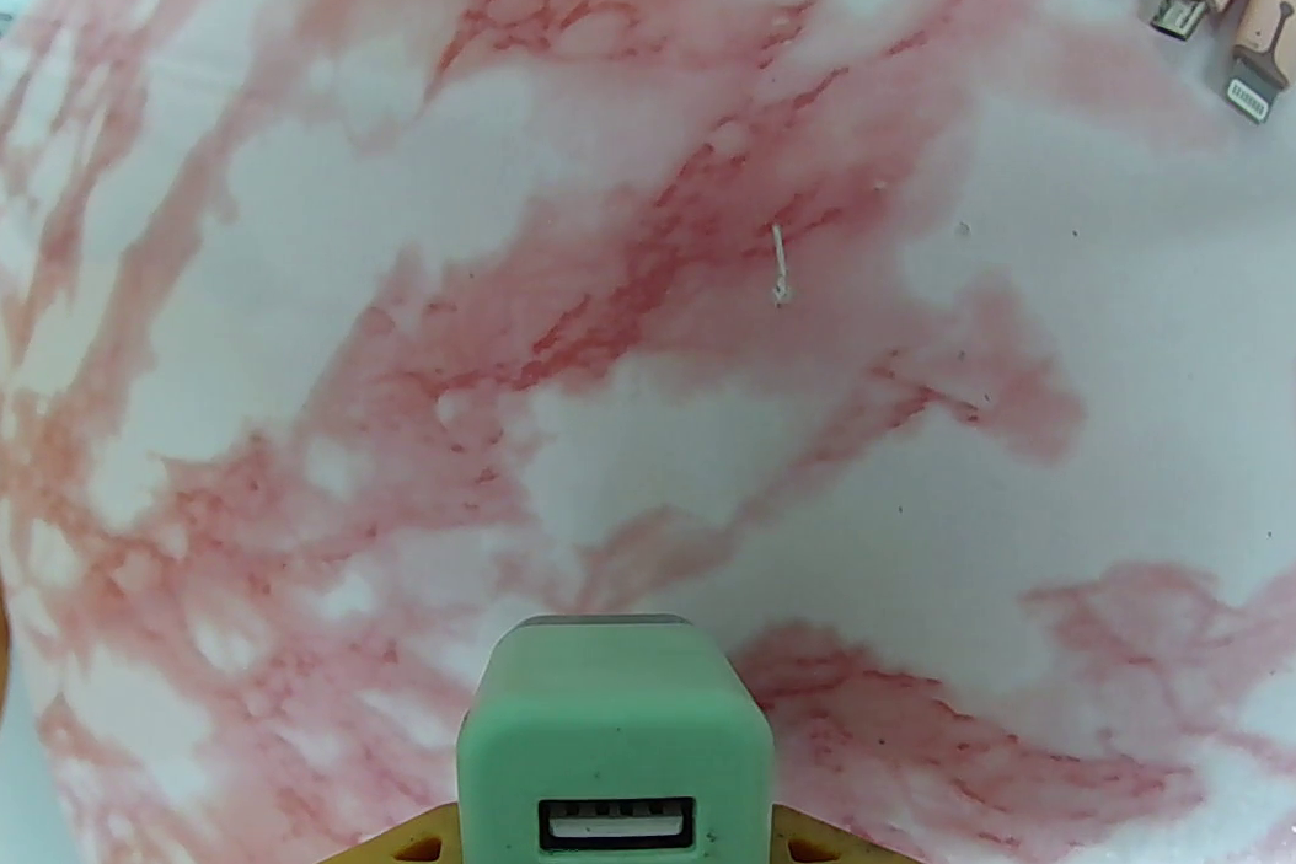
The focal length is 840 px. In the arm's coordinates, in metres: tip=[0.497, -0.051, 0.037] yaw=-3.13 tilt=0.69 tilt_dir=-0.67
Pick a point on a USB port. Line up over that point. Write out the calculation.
USB port: pixel (568, 822)
Where the gripper would land: (674, 735)
Error right in the image ≈ 0.016 m, after correcting for the viewing angle (in raw pixels, the point is left of the landing spot)
Error up in the image ≈ 0.016 m, after correcting for the viewing angle (in raw pixels, the point is below the landing spot)
Image right, in the arm's axes = (cos(yaw), sin(yaw)) = (cos(-3.13), sin(-3.13)) = (-1.000, -0.012)
Image up, in the arm's axes = (-sin(yaw), cos(yaw)) = (0.012, -1.000)
Move = error right × image right + error up × image up = 0.016 × (-1.000, -0.012) + 0.016 × (0.012, -1.000) = (-0.016, -0.016) m
Goal = tip + move = (0.497, -0.051) + (-0.016, -0.016) = (0.481, -0.067) m
Length of the move = √((-0.016)² + (-0.016)²) = 0.023 m
Lined up before the move (within 0.02 m)? 0.023 ≥ 0.02, so no
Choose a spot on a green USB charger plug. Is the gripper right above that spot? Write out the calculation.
Green USB charger plug: pixel (612, 744)
Where the gripper would land: (674, 735)
Error right in the image ≈ 0.019 m, after correcting for the viewing angle (in raw pixels, the point is left of the landing spot)
Error up in the image ≈ 0.024 m
Image right, in the arm's axes = (cos(yaw), sin(yaw)) = (cos(-3.13), sin(-3.13)) = (-1.000, -0.012)
Image up, in the arm's axes = (-sin(yaw), cos(yaw)) = (0.012, -1.000)
Move = error right × image right + error up × image up = 0.019 × (-1.000, -0.012) + 0.024 × (0.012, -1.000) = (-0.019, -0.024) m
Goal = tip + move = (0.497, -0.051) + (-0.019, -0.024) = (0.478, -0.075) m
Length of the move = √((-0.019)² + (-0.024)²) = 0.031 m
Lined up (within 0.02 m)? 0.031 ≥ 0.02, so no
